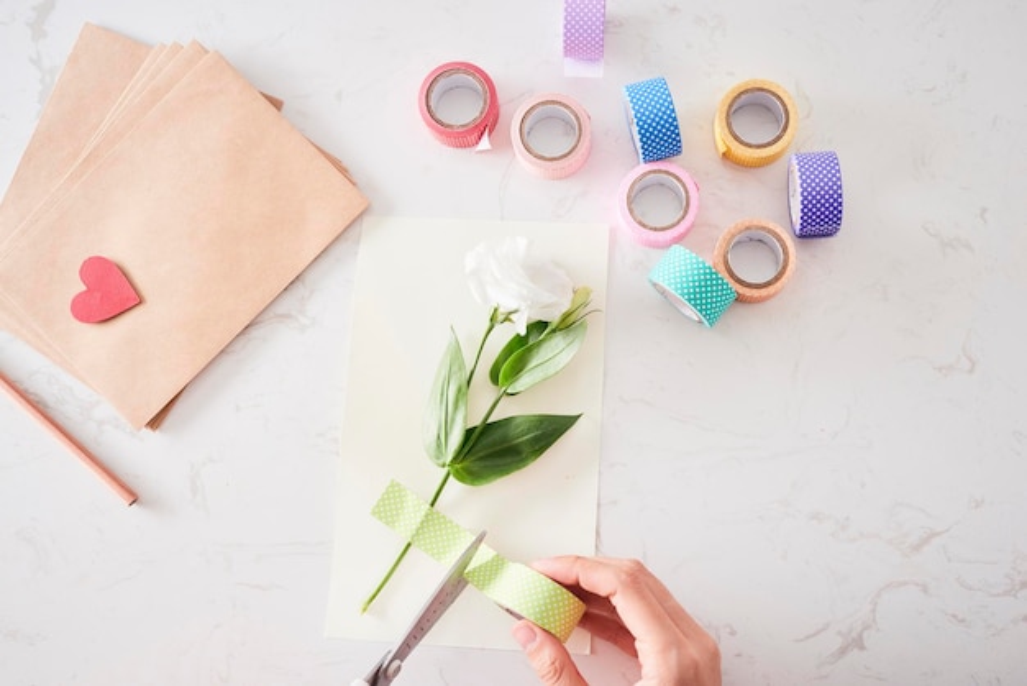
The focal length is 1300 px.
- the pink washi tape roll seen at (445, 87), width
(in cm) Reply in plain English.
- The real width of the pink washi tape roll seen at (445, 87) is roughly 4.5cm.
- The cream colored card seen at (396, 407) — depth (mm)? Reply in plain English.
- From the lens, the cream colored card seen at (396, 407) is about 638mm away.
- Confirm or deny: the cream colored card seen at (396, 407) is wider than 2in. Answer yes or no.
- yes
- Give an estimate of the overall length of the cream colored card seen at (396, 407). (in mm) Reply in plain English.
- At full length, the cream colored card seen at (396, 407) measures close to 206mm.
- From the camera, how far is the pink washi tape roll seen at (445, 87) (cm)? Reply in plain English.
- The range from the camera to the pink washi tape roll seen at (445, 87) is 65.4cm.
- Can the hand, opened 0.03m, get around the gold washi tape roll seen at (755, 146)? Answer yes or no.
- no
